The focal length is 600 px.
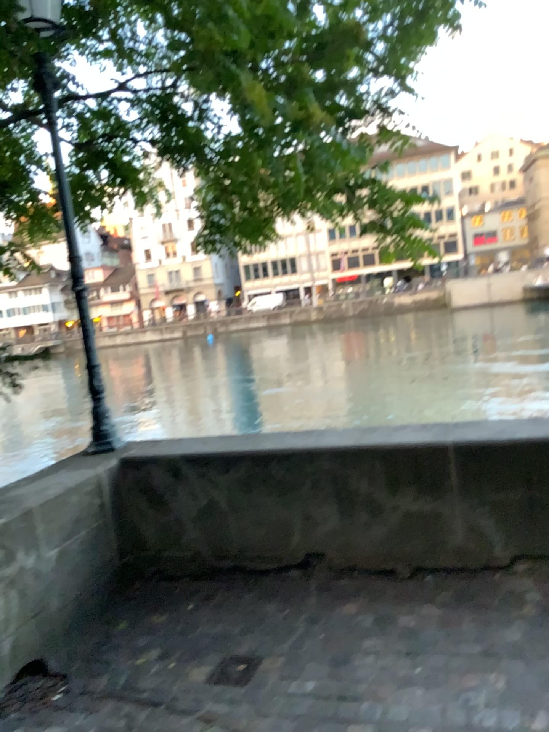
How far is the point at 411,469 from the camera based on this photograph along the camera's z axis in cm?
315

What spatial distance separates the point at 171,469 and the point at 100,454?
1.49 feet

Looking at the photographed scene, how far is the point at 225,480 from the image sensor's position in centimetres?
352

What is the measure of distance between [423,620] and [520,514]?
731mm

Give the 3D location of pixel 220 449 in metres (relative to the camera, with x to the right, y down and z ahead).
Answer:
(-0.31, 0.54, 3.58)

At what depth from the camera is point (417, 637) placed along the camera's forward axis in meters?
2.63

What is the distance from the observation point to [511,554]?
3.06 m

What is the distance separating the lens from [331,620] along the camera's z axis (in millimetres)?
2885

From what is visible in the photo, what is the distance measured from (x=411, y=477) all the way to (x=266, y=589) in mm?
1010

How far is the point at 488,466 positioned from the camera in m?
3.02

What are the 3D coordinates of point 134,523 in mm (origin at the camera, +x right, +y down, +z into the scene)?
(-844, 1005, 3674)

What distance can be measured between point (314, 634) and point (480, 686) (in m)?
0.79

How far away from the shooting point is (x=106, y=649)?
9.88 ft

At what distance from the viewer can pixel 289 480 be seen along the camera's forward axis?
11.1ft

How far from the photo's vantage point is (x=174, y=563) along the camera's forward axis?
143 inches

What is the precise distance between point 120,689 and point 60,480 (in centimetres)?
105

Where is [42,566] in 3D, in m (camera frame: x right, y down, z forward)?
(-1.11, 1.01, 2.92)

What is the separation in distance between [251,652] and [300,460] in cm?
101
